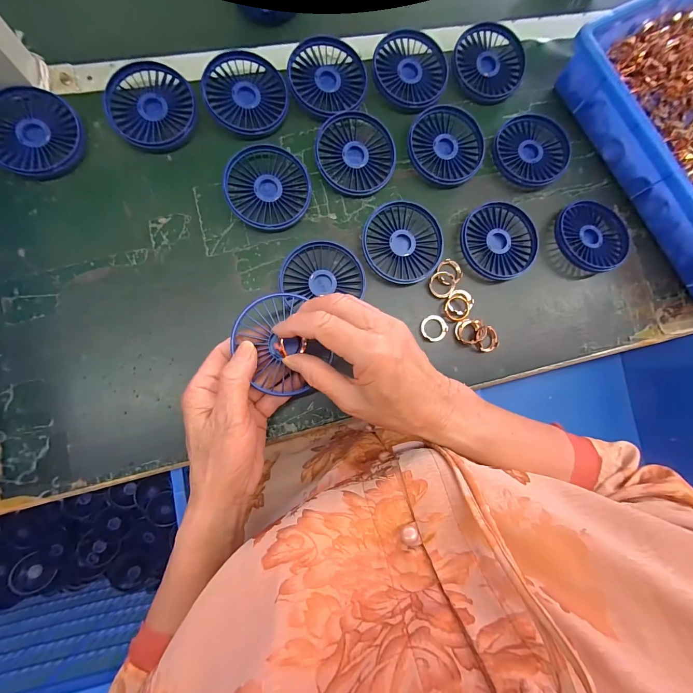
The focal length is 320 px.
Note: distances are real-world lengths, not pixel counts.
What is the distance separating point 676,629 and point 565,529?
0.157 ft

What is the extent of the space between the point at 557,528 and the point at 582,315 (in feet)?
0.94

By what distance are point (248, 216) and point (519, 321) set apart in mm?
319

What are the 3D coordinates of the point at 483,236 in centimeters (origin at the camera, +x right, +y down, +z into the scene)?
(15.4, -12.3, 36.2)

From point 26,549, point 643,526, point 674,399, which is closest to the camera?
point 643,526

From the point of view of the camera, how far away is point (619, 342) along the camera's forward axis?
14.88 inches

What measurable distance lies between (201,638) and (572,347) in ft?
1.39

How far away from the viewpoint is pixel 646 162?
0.35 metres

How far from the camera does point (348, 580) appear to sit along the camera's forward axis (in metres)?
0.19

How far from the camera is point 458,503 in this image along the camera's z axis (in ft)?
0.66

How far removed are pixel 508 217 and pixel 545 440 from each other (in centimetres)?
24.7

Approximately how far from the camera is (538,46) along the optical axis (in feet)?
1.34

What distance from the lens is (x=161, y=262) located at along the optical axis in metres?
0.33

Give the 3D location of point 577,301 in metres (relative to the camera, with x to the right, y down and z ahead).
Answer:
(0.270, -0.052, 0.377)

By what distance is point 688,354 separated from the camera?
2.151ft

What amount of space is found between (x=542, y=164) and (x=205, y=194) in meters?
0.38

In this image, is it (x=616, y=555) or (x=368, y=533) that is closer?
(x=616, y=555)

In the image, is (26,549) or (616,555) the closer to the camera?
(616,555)

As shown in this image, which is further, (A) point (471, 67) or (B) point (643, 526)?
(A) point (471, 67)

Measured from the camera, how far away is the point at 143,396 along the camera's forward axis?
1.038 feet

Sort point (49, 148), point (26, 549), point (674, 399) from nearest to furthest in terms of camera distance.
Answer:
1. point (49, 148)
2. point (674, 399)
3. point (26, 549)

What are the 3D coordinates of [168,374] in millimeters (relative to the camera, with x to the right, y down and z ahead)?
(-177, 28, 322)

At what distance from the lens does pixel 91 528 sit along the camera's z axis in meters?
0.77
